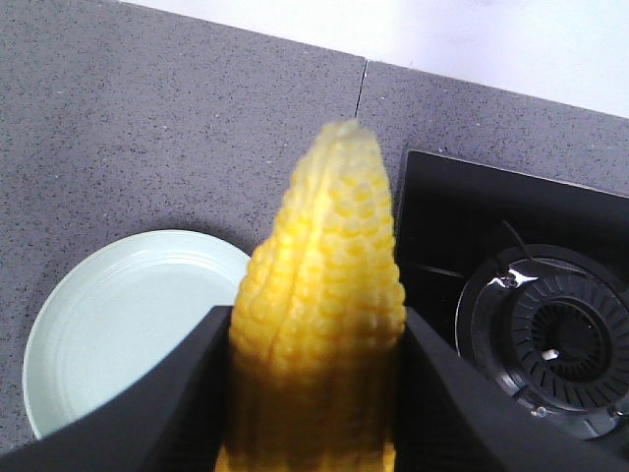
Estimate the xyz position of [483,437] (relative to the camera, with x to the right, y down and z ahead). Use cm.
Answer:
(2.3, 2.9, 6.6)

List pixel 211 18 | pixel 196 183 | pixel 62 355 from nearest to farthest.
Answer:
1. pixel 62 355
2. pixel 196 183
3. pixel 211 18

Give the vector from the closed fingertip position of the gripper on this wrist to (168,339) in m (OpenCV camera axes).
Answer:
(-0.114, 0.064, 0.265)

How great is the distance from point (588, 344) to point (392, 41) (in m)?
0.341

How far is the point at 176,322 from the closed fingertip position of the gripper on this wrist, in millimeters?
297

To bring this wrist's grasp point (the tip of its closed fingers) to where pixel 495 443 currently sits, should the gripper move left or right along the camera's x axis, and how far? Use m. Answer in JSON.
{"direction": "right", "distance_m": 0.024}

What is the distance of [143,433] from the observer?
6.6cm

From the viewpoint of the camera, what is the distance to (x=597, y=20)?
1.458 ft

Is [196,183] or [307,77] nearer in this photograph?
[196,183]

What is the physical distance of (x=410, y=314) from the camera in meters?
0.112

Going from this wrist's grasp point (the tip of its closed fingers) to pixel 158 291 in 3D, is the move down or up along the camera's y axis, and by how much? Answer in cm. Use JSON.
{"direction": "down", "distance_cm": 2.8}

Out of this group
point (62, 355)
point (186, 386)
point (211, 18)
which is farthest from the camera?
point (211, 18)

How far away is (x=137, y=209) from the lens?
0.433 meters

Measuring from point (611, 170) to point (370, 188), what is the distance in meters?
0.509

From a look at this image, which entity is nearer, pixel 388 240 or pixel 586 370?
pixel 388 240

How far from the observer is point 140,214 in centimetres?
43.2

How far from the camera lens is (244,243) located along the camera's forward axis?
432 millimetres

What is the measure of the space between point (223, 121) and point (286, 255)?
0.405 m

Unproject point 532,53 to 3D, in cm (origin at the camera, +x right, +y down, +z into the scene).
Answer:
(22.0, -16.9, 49.0)

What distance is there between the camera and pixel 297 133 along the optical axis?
1.585ft

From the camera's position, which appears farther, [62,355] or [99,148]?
[99,148]

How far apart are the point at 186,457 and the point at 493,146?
0.491m

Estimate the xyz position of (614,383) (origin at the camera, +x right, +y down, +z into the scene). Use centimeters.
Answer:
(23.9, 12.8, 38.6)

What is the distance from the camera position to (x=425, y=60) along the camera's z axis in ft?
1.725

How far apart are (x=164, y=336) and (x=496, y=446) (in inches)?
14.06

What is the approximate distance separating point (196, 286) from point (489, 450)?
0.362 metres

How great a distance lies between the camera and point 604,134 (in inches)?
20.72
